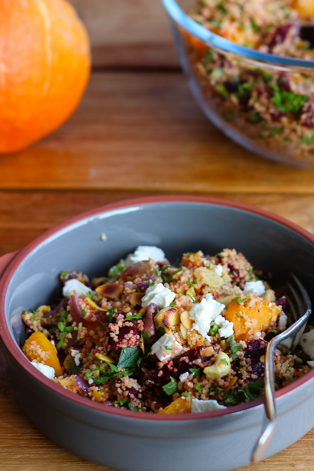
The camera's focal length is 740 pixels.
Identify the one closer to the camera: the beetroot piece located at 192,358 or the chopped parsley located at 287,99.
Answer: It's the beetroot piece.
what depth is pixel 212,242 at
Answer: About 594 millimetres.
distance from camera to pixel 61,345?
Answer: Estimated at 506 millimetres.
Judging from the image, how far is the beetroot piece located at 192,358 from the orange squash piece located at 251,316?
Answer: 54 millimetres or so.
distance camera the sliced red onion located at 150,318
Answer: Estimated at 484 millimetres.
Pixel 86,172 and the metal fork located at 285,346: distance?
Answer: It's about 339 millimetres.
What depth does the camera see the metal fork at?
Answer: Depth: 493 millimetres.
Is pixel 86,172 or pixel 52,329 the nearer one?
Answer: Pixel 52,329 is nearer.
